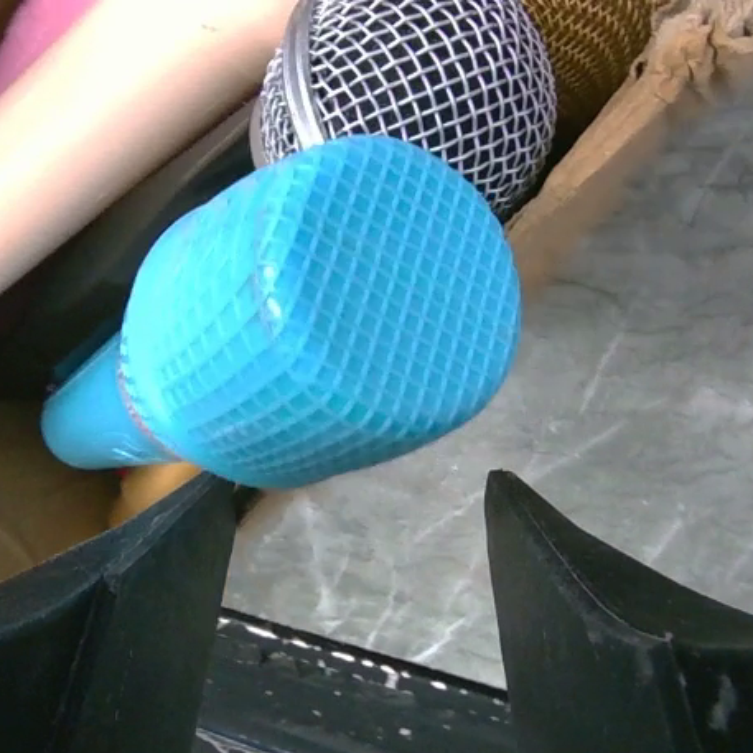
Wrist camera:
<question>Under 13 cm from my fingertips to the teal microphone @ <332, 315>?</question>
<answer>yes</answer>
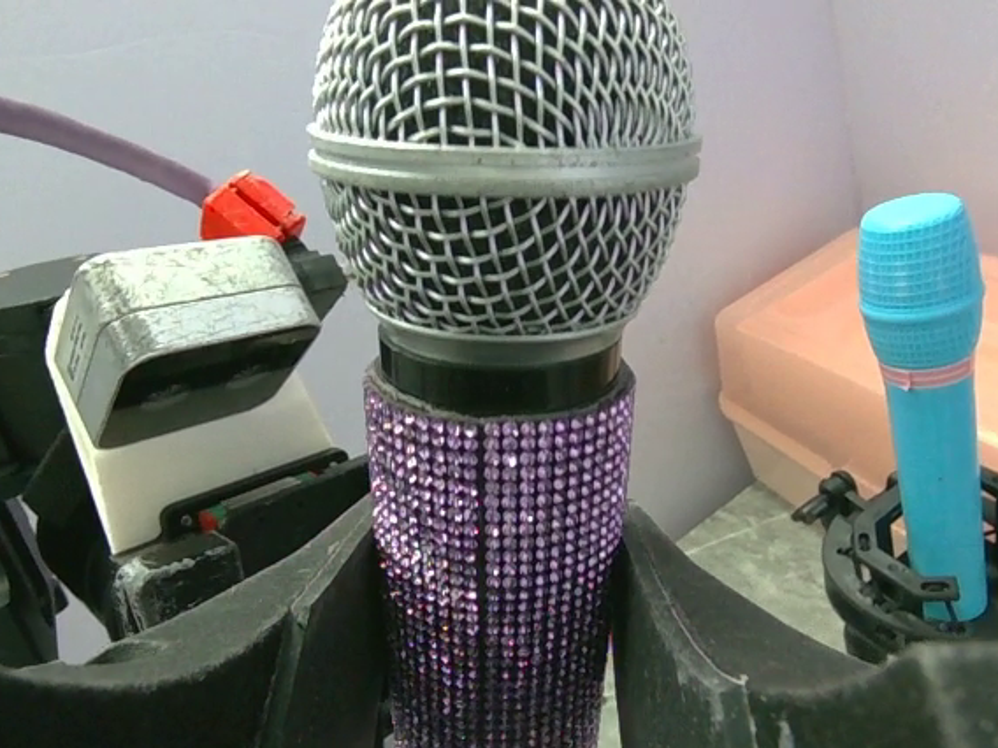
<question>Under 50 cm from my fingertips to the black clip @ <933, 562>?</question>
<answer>yes</answer>
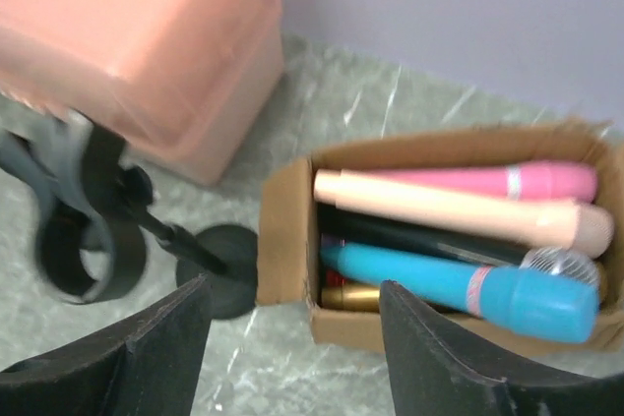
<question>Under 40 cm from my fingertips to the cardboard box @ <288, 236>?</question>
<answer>yes</answer>
